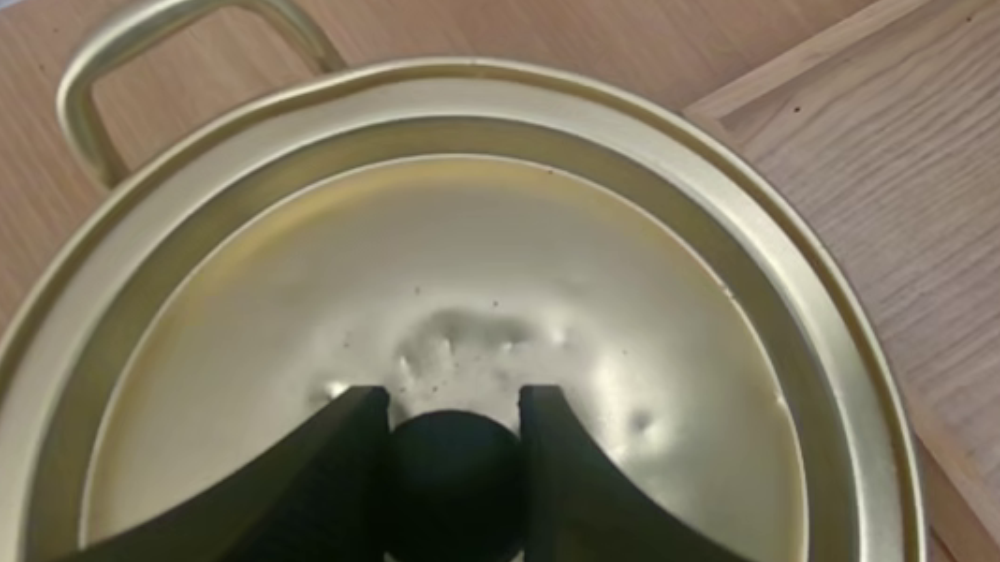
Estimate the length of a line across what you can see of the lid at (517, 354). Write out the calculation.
Real span ≈ 16.4 cm
Edges: (21, 311), (894, 388)
Apparent span = sqrt((894 - 21)^2 + (388 - 311)^2) = 876 px
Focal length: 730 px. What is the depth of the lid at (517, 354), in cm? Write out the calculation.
Distance = focal length * real span / apparent span = 730 * 16.4 / 876 = 13.7 cm
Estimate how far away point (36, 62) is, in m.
0.23
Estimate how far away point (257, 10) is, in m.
0.14
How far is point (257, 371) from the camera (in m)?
0.14
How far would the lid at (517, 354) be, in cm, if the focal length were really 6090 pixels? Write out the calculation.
Distance = focal length * real span / apparent span = 6090 * 16.4 / 876 = 114.0 cm
